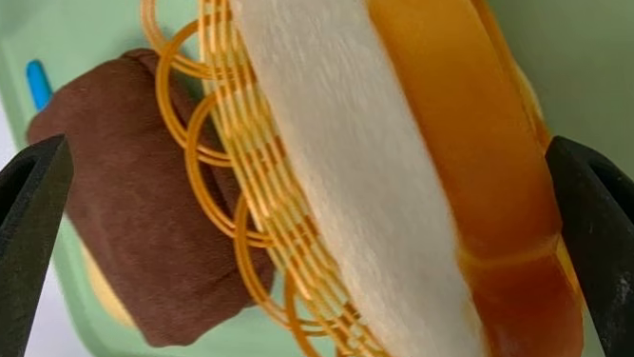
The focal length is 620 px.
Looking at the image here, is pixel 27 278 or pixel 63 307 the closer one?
pixel 27 278

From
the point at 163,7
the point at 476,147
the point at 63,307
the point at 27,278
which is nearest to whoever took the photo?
the point at 27,278

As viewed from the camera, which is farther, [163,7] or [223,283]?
[163,7]

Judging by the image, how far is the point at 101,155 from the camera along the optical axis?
252 millimetres

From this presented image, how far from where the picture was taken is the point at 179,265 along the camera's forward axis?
24.6 cm

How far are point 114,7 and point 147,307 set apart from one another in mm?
156

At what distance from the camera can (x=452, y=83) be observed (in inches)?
4.68

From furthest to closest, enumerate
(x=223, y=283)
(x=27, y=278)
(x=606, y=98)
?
(x=223, y=283) > (x=606, y=98) > (x=27, y=278)

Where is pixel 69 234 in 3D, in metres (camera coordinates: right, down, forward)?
(-0.167, 0.038, 0.400)

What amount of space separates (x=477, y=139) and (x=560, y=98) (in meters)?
0.084

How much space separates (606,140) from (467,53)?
86 millimetres

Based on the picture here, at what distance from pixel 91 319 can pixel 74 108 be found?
20.6 cm

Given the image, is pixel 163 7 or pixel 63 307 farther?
pixel 63 307

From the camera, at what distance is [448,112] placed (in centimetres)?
11.8

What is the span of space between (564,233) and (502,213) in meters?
0.014

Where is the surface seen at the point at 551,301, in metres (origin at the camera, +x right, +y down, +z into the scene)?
(0.044, 0.023, 0.121)

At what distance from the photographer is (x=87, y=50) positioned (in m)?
0.334

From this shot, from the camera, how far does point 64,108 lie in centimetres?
25.8

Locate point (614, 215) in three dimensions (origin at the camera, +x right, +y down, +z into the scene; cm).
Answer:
(4.5, 0.6, 9.8)

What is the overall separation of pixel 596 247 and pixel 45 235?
9.1 centimetres

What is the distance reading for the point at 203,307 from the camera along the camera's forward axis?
0.247m

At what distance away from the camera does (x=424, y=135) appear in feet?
0.388

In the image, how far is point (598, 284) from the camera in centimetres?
10.3
